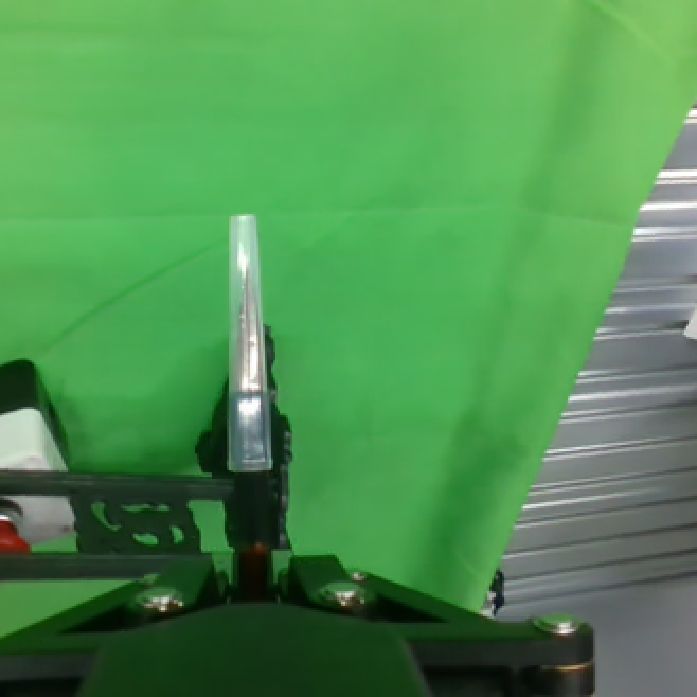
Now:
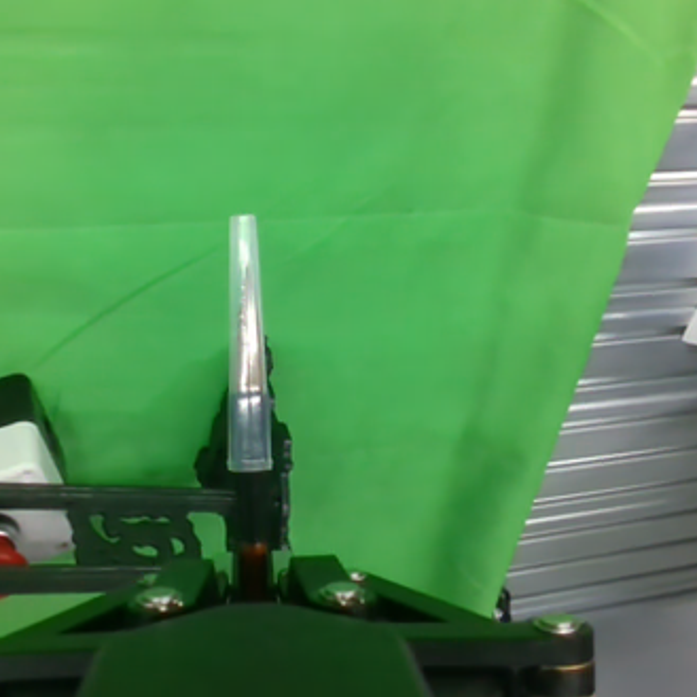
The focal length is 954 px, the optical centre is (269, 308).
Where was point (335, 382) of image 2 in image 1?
[337, 371]
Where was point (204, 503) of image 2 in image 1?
[204, 491]
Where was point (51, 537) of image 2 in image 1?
[54, 520]
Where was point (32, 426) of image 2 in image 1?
[37, 413]
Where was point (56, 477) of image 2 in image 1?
[59, 463]
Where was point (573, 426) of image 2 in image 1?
[572, 416]
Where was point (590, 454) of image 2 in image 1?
[587, 443]
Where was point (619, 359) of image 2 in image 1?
[620, 352]
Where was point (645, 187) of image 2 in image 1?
[652, 185]
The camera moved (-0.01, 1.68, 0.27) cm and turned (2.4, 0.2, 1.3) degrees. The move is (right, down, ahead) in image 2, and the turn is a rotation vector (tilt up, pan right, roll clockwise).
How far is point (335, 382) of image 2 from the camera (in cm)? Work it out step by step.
Same point in image 1: (337, 371)
Lens distortion: small
With the camera's turn undone = (337, 371) rotated by (-2.4, -0.2, -1.3) degrees = (336, 410)
Shift in y = 410 - 382 = 28 px
Pixels from centre = 410 - 308 = 102 px
Depth = (focal length · move down - pixels from centre · move ahead) / shift = (954 · 1.68 - 102 · 0.27) / 28 = (1602.72 - 27.54) / 28 = 1575.18 / 28 = 56.3 cm
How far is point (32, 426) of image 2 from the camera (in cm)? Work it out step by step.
Same point in image 1: (37, 413)
Lens distortion: small
With the camera's turn undone = (37, 413) rotated by (-2.4, -0.2, -1.3) degrees = (35, 459)
Shift in y = 459 - 426 = 33 px
Pixels from centre = 459 - 308 = 151 px
Depth = (focal length · move down - pixels from centre · move ahead) / shift = (954 · 1.68 - 151 · 0.27) / 33 = (1602.72 - 40.77) / 33 = 1561.95 / 33 = 47.3 cm
